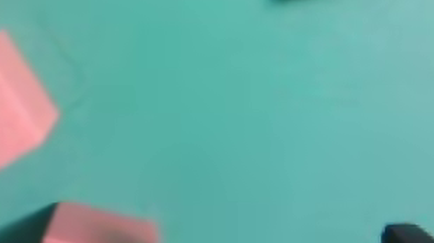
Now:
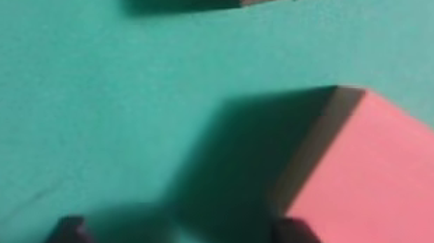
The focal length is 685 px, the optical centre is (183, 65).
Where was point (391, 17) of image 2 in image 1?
[82, 142]
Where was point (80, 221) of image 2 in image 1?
on the gripper
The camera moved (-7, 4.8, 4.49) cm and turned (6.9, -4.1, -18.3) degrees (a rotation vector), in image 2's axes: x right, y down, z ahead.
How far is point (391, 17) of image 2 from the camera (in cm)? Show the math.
Same point in image 1: (82, 142)
Lens distortion: small
Without the rotation = (82, 142) rotated by (-6.9, 4.1, 18.3) degrees = (97, 196)
Parallax in x = 97 - 391 = -294 px
Pixels from centre = 97 - 183 = -86 px
Depth = (focal length * move right - pixels from centre * move ahead) / parallax = (685 * (-7) - (-86) * 4.49) / (-294) = (-4795 - (-386.14)) / (-294) = -4408.86 / (-294) = 15.0 cm
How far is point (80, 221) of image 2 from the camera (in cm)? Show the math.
Same point in image 1: it moves with the camera, so can't triangulate
Depth ~ 11.4 cm
